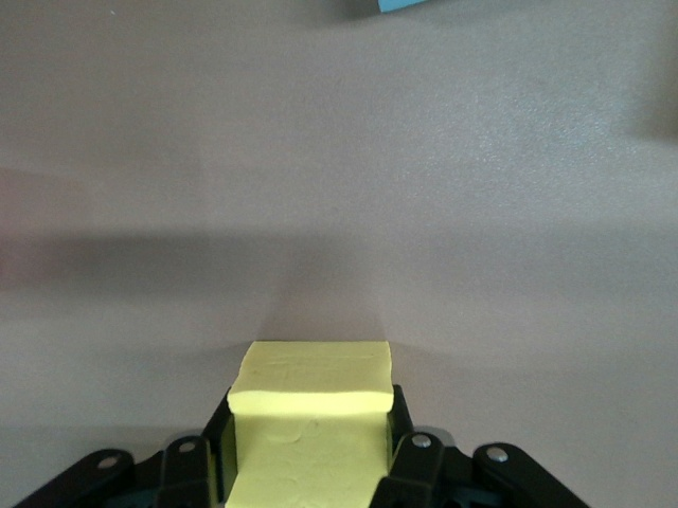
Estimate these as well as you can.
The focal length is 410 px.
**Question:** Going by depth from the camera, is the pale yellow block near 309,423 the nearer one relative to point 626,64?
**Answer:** Yes

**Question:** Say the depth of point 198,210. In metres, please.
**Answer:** That's 0.184 metres.

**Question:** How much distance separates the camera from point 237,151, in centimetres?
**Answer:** About 17.9 centimetres from the camera.

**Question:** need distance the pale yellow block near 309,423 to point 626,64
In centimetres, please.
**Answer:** Best guess: 18.9 centimetres.

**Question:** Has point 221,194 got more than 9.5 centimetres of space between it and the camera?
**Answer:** Yes

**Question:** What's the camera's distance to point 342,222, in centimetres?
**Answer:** It's about 18.2 centimetres away.

